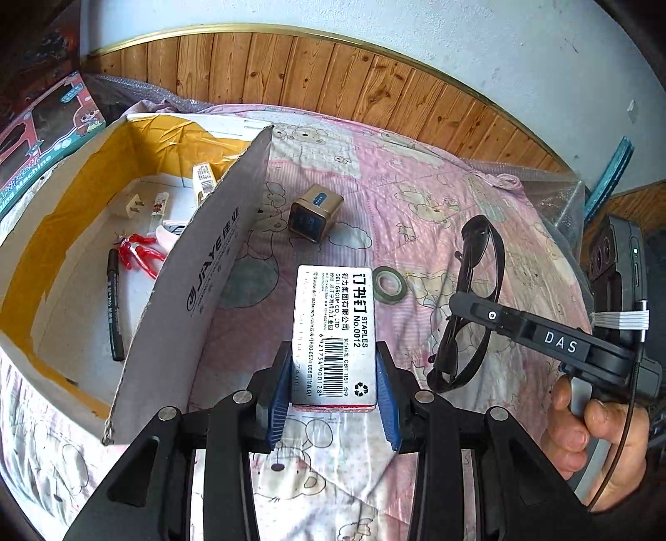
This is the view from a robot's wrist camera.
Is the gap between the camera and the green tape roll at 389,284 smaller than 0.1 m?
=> nope
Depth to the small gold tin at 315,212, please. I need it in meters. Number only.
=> 0.282
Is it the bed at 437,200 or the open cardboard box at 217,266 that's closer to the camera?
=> open cardboard box
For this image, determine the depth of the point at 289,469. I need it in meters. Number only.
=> 0.172
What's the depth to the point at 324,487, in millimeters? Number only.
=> 167
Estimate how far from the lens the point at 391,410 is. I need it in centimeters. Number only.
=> 7.7
